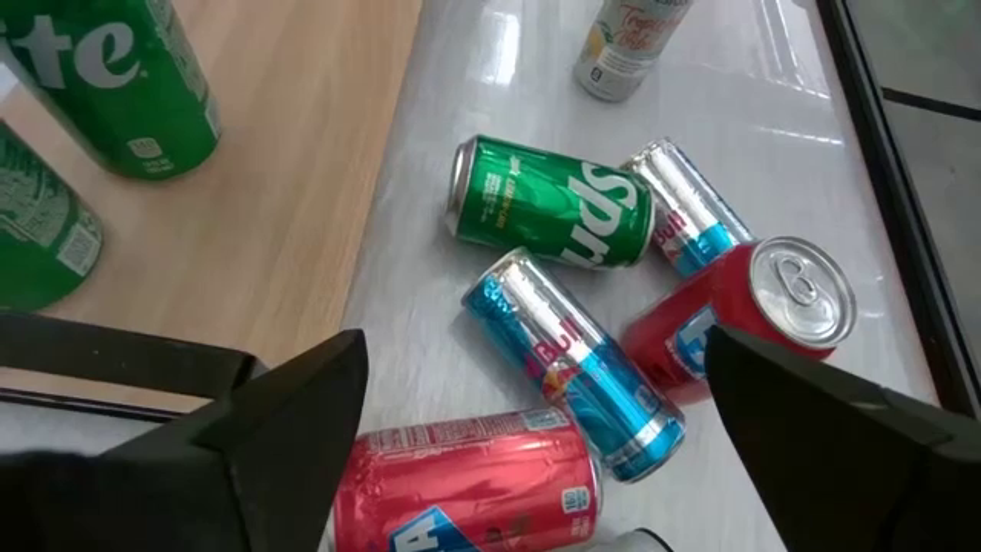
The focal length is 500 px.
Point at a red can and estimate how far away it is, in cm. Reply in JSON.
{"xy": [771, 292], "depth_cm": 22.2}
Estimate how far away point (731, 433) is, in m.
0.100
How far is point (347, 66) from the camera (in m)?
0.315
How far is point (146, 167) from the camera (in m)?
0.245
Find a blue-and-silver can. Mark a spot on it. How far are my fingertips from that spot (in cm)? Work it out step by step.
Where the fingertips would meet: at (536, 361), depth ≈ 10.9 cm
Blue-and-silver can: at (543, 330), depth ≈ 26.6 cm
Forward = object depth - fingertip depth = 26.6 - 10.9 = 15.7 cm
Right of the fingertips ≈ 1.9 cm
Down from the fingertips ≈ 1.0 cm
Distance = sqrt(forward^2 + right^2 + down^2) = sqrt(15.7^2 + 1.9^2 + 1.0^2) = 15.8 cm
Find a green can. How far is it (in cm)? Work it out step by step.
Pixel: (546, 201)
Edge pixels: (450, 182), (652, 229)
Apparent size = sqrt((652 - 450)^2 + (229 - 182)^2) = 207 px
Real size ≈ 12.2 cm
Depth = focal length * real size / apparent size = 500 * 12.2 / 207 = 29.5 cm
